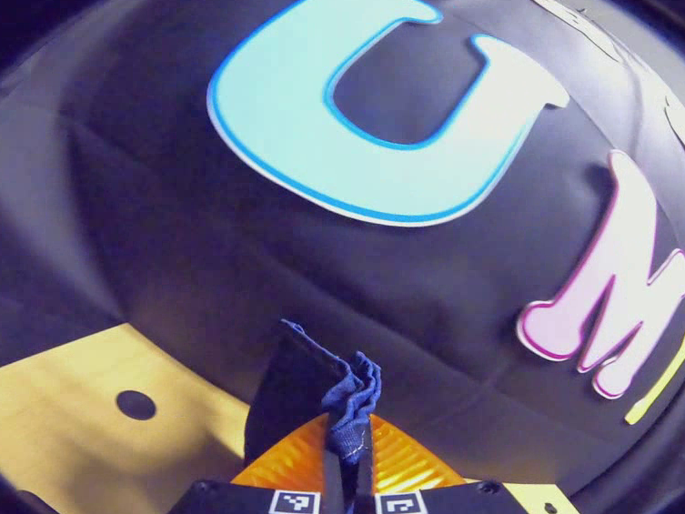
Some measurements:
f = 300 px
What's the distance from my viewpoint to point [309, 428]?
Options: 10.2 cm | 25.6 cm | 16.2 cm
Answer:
10.2 cm
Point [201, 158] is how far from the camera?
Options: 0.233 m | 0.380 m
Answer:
0.233 m
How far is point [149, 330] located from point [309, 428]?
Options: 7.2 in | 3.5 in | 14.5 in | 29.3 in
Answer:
14.5 in
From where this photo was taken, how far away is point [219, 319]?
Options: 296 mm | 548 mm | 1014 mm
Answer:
296 mm
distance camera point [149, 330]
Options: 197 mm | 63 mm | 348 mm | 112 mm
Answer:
348 mm
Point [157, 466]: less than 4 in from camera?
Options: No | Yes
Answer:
No
